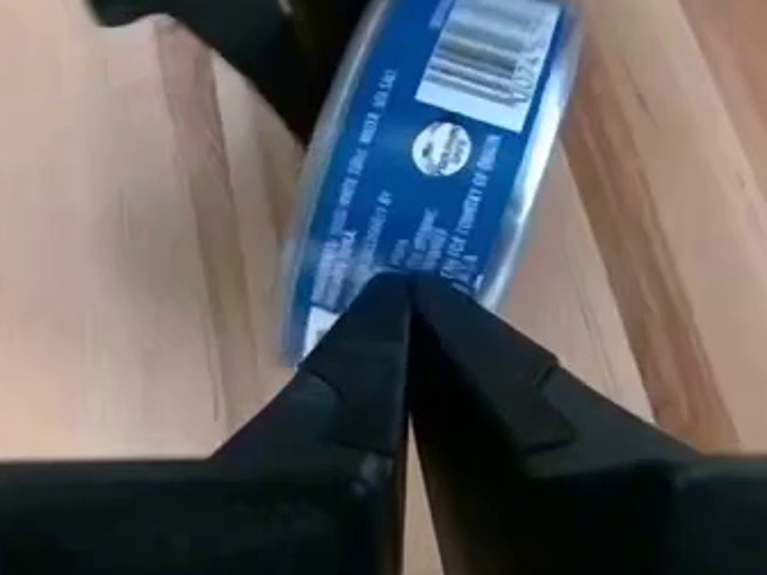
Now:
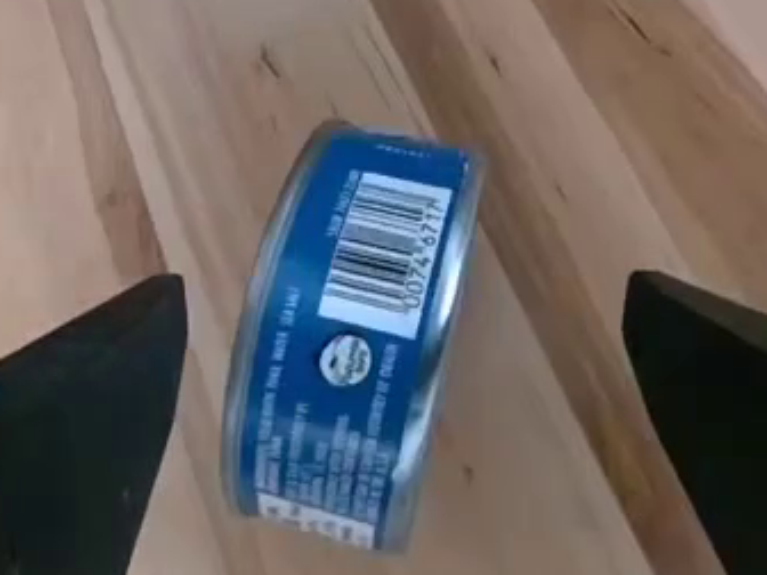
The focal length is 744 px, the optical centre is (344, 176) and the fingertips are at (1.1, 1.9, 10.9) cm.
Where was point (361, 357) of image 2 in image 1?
[459, 147]
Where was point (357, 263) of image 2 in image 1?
[460, 54]
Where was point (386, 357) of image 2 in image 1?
[487, 149]
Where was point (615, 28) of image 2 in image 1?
out of view
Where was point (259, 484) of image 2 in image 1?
[315, 297]
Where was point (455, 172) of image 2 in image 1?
[561, 3]
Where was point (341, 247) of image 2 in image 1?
[443, 39]
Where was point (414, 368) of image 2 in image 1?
[513, 165]
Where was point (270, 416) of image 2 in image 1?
[346, 208]
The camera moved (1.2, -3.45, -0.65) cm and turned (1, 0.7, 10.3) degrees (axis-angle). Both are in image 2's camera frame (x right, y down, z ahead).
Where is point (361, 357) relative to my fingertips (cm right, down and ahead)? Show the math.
Match in image 1: (459, 147)
Lens distortion: small
With the camera's turn undone = (459, 147) rotated by (-1, -0.7, -10.3) degrees = (444, 141)
Disparity in y = 141 - 357 = -216 px
Pixels from centre = 141 - 176 = -35 px
Depth = (focal length × move down - pixels from centre × move ahead) / disparity = (744 × (-3.45) - (-35) × (-0.65)) / (-216) = (-2566.8 - 22.75) / (-216) = -2589.55 / (-216) = 12.0 cm
Right of the camera = (x - centre x) × depth / focal length = (361 - 344) × 12.0 / 744 = 0.3 cm
Down from the camera = (y - centre y) × depth / focal length = (357 - 176) × 12.0 / 744 = 2.9 cm
Offset = (right, down, depth) - fingertips = (0.3, 2.9, 12.0) - (1.1, 1.9, 10.9) = (-0.8, 1.0, 1.1) cm
If I closed now, would that point be between the fingertips? maybe
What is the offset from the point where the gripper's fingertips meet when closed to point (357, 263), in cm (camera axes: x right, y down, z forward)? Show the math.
Match in image 1: (460, 54)
Lens distortion: small
With the camera's turn undone = (460, 54) rotated by (-1, -0.7, -10.3) degrees = (428, 50)
Disparity in y = 50 - 263 = -213 px
Pixels from centre = 50 - 176 = -126 px
Depth = (focal length × move down - pixels from centre × move ahead) / disparity = (744 × (-3.45) - (-126) × (-0.65)) / (-213) = (-2566.8 - 81.9) / (-213) = -2648.7 / (-213) = 12.4 cm
Right of the camera = (x - centre x) × depth / focal length = (357 - 344) × 12.4 / 744 = 0.2 cm
Down from the camera = (y - centre y) × depth / focal length = (263 - 176) × 12.4 / 744 = 1.4 cm
Offset = (right, down, depth) - fingertips = (0.2, 1.4, 12.4) - (1.1, 1.9, 10.9) = (-0.9, -0.5, 1.5) cm
If I closed now, would that point be between the fingertips? no
